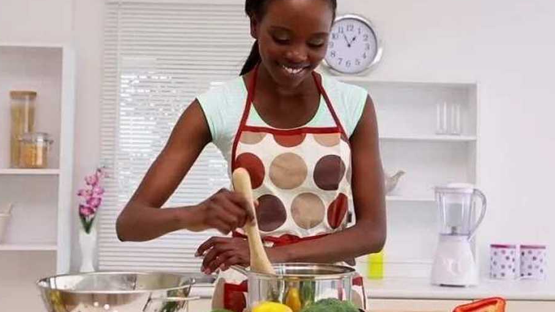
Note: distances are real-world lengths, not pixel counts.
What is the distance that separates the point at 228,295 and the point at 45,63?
7.80 ft

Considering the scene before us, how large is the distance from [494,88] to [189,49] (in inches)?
52.0

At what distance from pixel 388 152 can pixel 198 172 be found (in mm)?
813

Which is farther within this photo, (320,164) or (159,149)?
(159,149)

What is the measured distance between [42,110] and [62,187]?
1.27 ft

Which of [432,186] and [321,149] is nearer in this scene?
[321,149]

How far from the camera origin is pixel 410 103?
3868 millimetres

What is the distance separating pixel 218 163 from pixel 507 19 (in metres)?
1.40

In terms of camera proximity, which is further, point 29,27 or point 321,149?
point 29,27

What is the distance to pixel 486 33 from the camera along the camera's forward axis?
3.89 meters

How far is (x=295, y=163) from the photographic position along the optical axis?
1.72 meters

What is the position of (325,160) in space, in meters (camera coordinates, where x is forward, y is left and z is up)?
(1.72, -0.09, -0.01)

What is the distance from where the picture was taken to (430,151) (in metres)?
3.86

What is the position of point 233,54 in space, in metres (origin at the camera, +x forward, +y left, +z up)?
(3.82, 0.19, 0.43)

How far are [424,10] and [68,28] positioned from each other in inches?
60.2

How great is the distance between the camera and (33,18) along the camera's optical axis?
12.6ft

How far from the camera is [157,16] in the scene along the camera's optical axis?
382cm

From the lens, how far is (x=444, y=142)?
3.85 metres

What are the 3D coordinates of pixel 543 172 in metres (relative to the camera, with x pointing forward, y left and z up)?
(3.88, -1.15, -0.07)

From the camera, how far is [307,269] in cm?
145

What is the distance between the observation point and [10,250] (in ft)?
11.8
